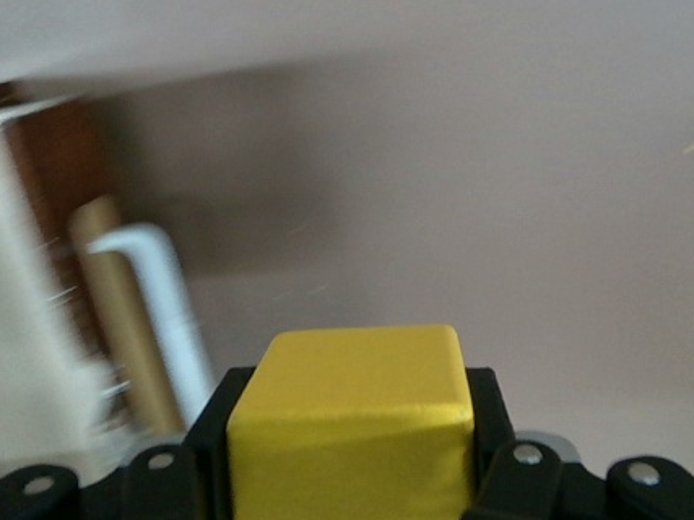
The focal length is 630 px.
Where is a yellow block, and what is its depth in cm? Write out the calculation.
Location: (353, 418)
Edge pixels: (228, 440), (472, 440)
Apparent span = 472 - 228 = 244 px
Physical span ≈ 4.9 cm
Depth = focal length · physical span / apparent span = 630 · 4.9 / 244 = 12.7 cm
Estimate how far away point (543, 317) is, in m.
0.514
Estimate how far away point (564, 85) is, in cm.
45.7
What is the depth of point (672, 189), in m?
0.471
